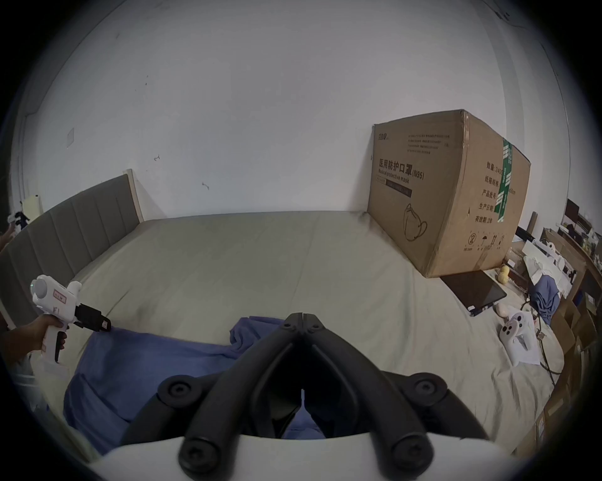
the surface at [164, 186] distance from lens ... 867mm
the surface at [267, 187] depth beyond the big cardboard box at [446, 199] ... 555mm
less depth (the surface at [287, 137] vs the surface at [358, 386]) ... the surface at [358, 386]
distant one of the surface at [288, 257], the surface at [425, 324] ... the surface at [288, 257]
